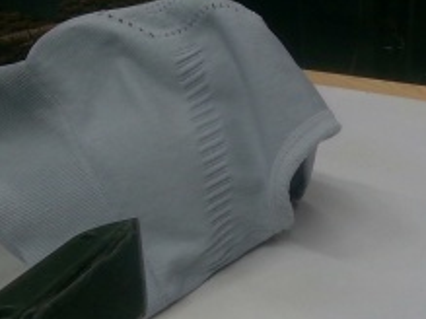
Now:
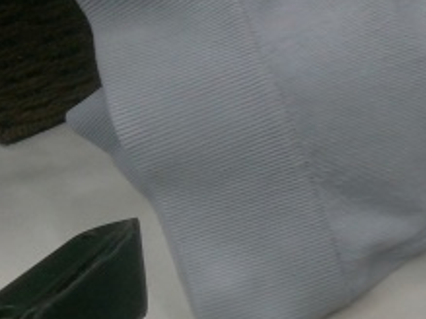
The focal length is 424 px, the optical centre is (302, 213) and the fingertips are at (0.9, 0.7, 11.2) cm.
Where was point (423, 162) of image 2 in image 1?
[194, 203]
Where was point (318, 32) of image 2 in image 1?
[115, 134]
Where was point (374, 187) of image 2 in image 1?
[167, 223]
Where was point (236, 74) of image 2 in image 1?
[66, 164]
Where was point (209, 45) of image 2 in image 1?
[48, 149]
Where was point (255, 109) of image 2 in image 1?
[80, 184]
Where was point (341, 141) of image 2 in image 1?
[138, 196]
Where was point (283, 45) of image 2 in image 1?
[95, 144]
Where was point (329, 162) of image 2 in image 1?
[133, 211]
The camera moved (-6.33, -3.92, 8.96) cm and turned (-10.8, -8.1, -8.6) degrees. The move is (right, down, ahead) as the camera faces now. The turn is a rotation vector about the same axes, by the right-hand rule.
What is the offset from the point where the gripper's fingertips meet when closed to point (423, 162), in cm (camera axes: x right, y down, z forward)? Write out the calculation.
In image 1: (194, 203)
Lens distortion: small
Without the rotation = (194, 203) rotated by (10.8, 8.1, 8.6) degrees = (263, 111)
Disparity in x = 263 - 423 = -160 px
Pixels from centre = 263 - 302 = -39 px
Depth = (focal length * move right - pixels from centre * move ahead) / disparity = (424 * (-6.33) - (-39) * 8.96) / (-160) = (-2683.92 - (-349.44)) / (-160) = -2334.48 / (-160) = 14.6 cm
Right of the camera = (x - centre x) * depth / focal length = (423 - 302) * 14.6 / 424 = 4.2 cm
Down from the camera = (y - centre y) * depth / focal length = (162 - 213) * 14.6 / 424 = -1.8 cm
Offset = (right, down, depth) - fingertips = (4.2, -1.8, 14.6) - (0.9, 0.7, 11.2) = (3.3, -2.5, 3.4) cm
Between the fingers? no
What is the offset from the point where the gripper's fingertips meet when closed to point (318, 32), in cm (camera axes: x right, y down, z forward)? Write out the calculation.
In image 1: (115, 134)
Lens distortion: small
Without the rotation = (115, 134) rotated by (10.8, 8.1, 8.6) degrees = (194, 30)
Disparity in x = 194 - 318 = -124 px
Pixels from centre = 194 - 302 = -108 px
Depth = (focal length * move right - pixels from centre * move ahead) / disparity = (424 * (-6.33) - (-108) * 8.96) / (-124) = (-2683.92 - (-967.68)) / (-124) = -1716.24 / (-124) = 13.8 cm
Right of the camera = (x - centre x) * depth / focal length = (318 - 302) * 13.8 / 424 = 0.5 cm
Down from the camera = (y - centre y) * depth / focal length = (32 - 213) * 13.8 / 424 = -5.9 cm
Offset = (right, down, depth) - fingertips = (0.5, -5.9, 13.8) - (0.9, 0.7, 11.2) = (-0.4, -6.6, 2.6) cm
Between the fingers? no
